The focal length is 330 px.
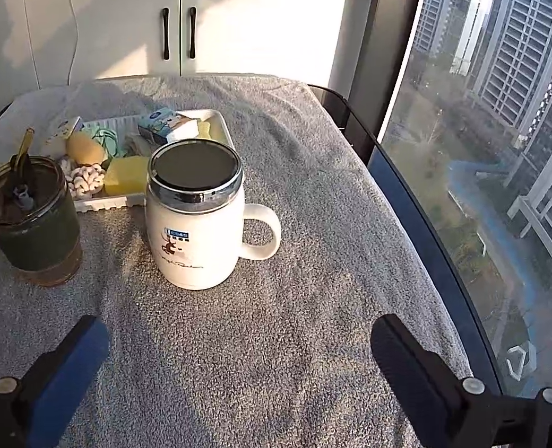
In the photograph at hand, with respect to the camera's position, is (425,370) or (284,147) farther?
(284,147)

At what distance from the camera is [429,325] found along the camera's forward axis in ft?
1.022

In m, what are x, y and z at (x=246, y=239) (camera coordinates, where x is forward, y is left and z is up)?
(0.355, 0.032, -0.017)

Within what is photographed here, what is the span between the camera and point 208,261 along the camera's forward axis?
27.3 centimetres

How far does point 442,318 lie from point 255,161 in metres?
0.320

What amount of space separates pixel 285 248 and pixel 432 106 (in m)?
0.845

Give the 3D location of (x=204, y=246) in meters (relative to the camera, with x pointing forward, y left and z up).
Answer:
(0.257, 0.058, -0.018)

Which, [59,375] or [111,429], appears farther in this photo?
[111,429]

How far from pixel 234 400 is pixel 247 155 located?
33.4 centimetres

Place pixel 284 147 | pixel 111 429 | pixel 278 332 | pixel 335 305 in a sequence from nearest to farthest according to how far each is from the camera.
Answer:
pixel 111 429 < pixel 278 332 < pixel 335 305 < pixel 284 147

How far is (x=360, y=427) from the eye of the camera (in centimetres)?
23.3

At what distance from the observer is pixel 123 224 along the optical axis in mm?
342

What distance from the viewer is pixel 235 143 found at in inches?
18.90

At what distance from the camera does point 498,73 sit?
2.275 ft

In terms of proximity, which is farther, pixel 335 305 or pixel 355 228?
pixel 355 228

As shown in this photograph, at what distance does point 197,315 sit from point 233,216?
0.100 meters

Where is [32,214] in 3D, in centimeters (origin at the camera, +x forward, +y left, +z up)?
(20.3, 19.0, 0.8)

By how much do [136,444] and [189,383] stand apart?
0.070 metres

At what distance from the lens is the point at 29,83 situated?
0.600 metres

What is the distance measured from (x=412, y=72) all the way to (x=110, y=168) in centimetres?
83.9

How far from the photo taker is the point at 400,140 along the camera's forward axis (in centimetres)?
95.6

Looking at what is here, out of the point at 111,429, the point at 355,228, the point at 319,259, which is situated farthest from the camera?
the point at 355,228

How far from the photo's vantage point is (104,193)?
1.155ft
